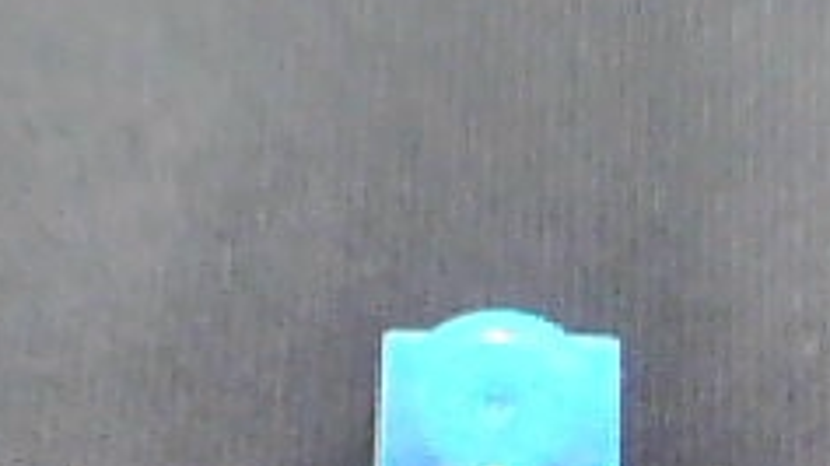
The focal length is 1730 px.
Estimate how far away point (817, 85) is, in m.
0.29
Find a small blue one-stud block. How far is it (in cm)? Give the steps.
Pixel: (502, 408)
Endpoints: (376, 458), (618, 458)
Size in the image = 618 - 376 = 242 px
Physical size ≈ 3.1 cm
Depth = focal length * physical size / size in the image = 1730 * 3.1 / 242 = 22.2 cm
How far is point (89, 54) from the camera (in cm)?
28.7
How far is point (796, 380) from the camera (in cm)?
27.4
